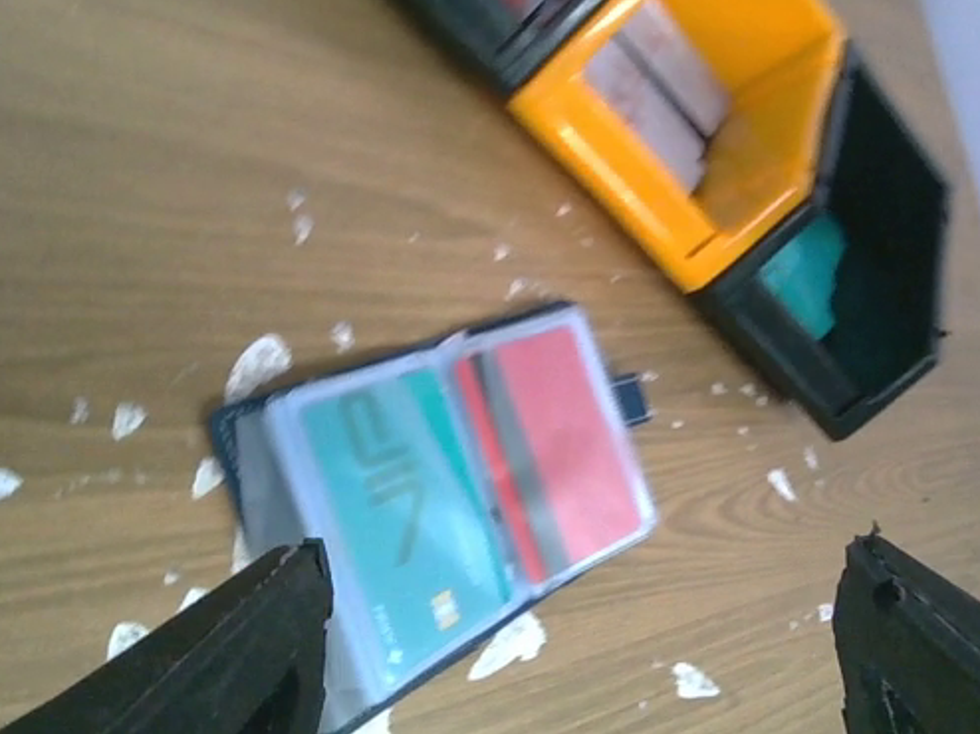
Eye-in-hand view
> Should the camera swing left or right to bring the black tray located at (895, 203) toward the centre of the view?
right
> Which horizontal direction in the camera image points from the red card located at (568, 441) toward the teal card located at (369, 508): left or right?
left
